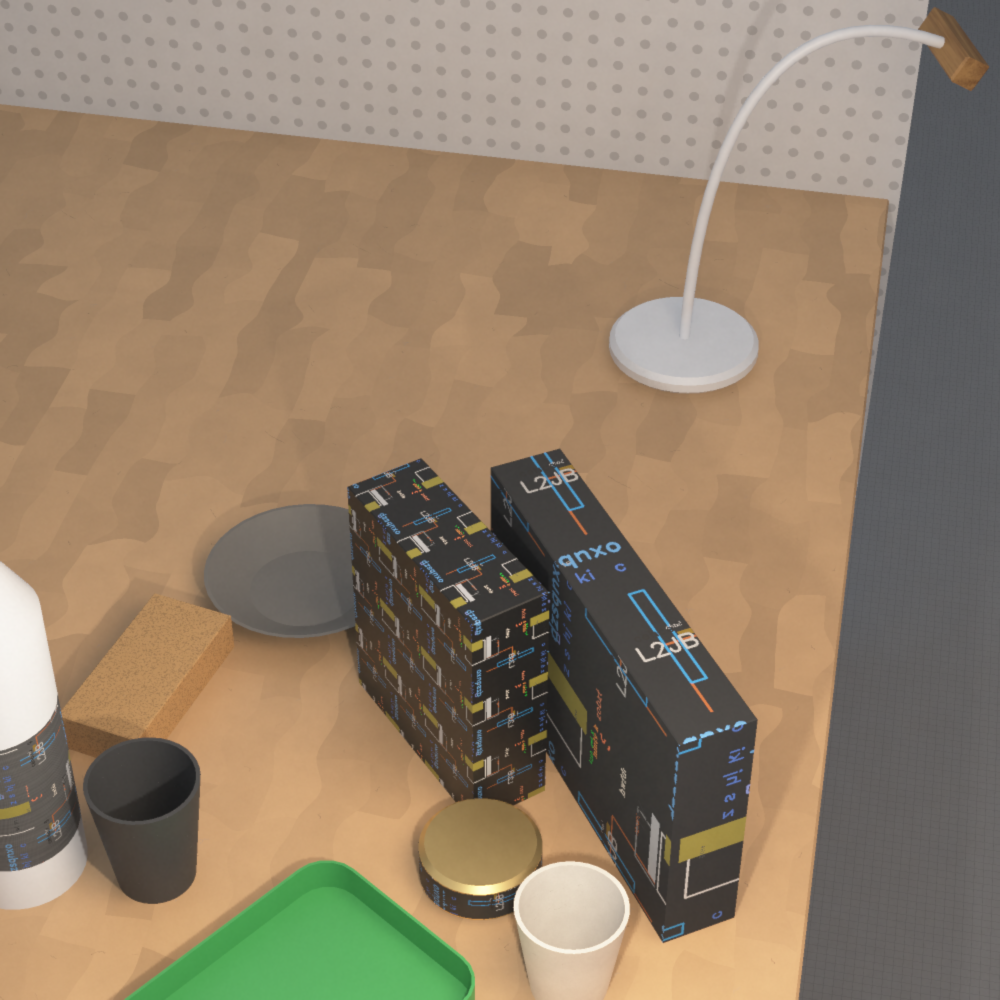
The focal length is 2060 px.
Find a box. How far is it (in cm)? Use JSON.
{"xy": [632, 702], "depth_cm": 131.6}
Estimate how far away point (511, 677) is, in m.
1.391
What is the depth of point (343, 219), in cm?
207.0
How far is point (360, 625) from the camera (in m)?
1.522
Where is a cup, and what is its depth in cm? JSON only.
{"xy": [570, 922], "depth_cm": 136.0}
